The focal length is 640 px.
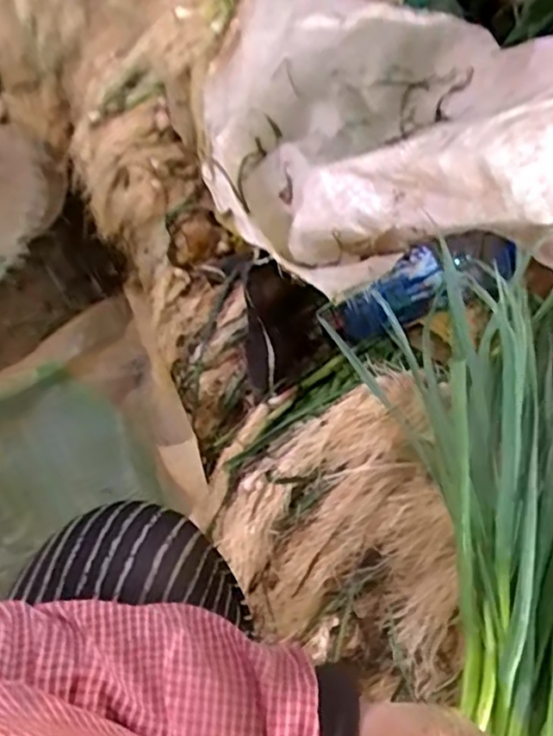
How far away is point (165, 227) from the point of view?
3.416ft

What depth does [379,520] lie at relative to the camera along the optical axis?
553 millimetres

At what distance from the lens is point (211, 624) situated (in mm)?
365

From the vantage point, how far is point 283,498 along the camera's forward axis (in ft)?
2.134

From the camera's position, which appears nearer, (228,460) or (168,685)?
(168,685)

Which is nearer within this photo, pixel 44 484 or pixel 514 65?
pixel 514 65

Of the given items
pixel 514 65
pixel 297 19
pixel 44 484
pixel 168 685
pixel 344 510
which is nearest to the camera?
pixel 168 685

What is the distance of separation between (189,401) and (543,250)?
18.17 inches

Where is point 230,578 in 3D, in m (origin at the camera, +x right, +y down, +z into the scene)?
(-0.035, 0.161, 0.468)

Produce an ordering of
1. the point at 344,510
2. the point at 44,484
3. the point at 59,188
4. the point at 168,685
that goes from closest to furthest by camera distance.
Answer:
1. the point at 168,685
2. the point at 344,510
3. the point at 44,484
4. the point at 59,188

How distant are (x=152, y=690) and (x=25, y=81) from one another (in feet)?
5.136

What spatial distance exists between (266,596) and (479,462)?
0.343 m

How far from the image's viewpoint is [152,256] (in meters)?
1.103

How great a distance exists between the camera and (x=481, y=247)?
691mm

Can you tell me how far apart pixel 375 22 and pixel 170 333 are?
1.597 ft

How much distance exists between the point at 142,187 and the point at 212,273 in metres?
0.266

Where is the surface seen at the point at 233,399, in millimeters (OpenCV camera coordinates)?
(-55, 44, 819)

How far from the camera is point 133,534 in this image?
0.417 meters

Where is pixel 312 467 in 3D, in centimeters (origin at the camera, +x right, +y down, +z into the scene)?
(3.6, 10.2, 63.3)

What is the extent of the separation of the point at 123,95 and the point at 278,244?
14.81 inches

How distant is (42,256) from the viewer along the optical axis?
1.339 metres

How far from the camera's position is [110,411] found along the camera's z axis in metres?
1.109

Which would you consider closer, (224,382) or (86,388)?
(224,382)
